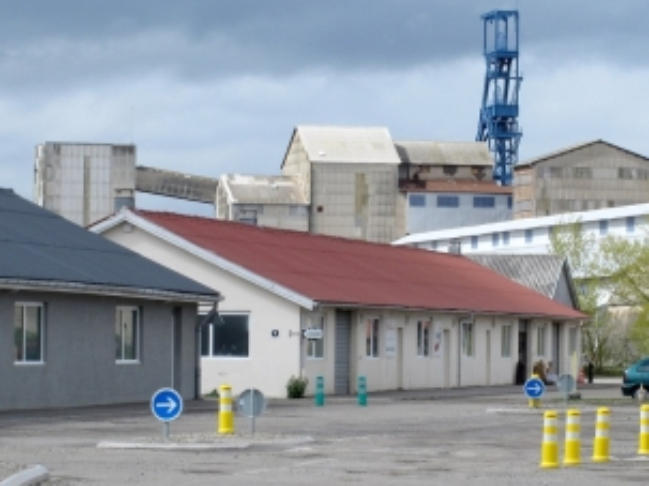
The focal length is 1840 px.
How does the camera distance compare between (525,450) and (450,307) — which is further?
(450,307)

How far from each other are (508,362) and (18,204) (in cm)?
2563

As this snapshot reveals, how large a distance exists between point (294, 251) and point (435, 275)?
9.67 metres

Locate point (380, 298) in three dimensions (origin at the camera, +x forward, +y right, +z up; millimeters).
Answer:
(59367, 1793, -1793)

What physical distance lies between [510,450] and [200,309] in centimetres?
2656

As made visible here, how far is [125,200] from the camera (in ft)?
259

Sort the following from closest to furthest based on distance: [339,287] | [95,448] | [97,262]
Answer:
[95,448] → [97,262] → [339,287]

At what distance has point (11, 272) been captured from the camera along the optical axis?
42447 millimetres

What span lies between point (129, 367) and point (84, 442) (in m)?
17.7

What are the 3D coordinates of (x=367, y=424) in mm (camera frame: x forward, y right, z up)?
(39020, 906, -3864)

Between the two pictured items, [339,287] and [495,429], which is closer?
[495,429]

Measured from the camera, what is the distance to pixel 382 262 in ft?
226

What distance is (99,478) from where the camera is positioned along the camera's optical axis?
23809 millimetres

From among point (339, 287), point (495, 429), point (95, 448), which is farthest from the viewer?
point (339, 287)

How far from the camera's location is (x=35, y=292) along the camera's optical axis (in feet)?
144

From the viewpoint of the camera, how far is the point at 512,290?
7584cm

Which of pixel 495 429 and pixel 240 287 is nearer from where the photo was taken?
pixel 495 429

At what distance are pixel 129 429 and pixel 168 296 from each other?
13.7 m

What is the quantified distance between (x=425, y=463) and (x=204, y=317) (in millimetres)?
28097

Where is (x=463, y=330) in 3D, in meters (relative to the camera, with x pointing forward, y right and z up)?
(67.51, 5.11, -3.22)

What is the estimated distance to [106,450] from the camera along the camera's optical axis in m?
29.2

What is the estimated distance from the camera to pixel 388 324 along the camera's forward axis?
60814 mm

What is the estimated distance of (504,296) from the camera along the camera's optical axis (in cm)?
7261
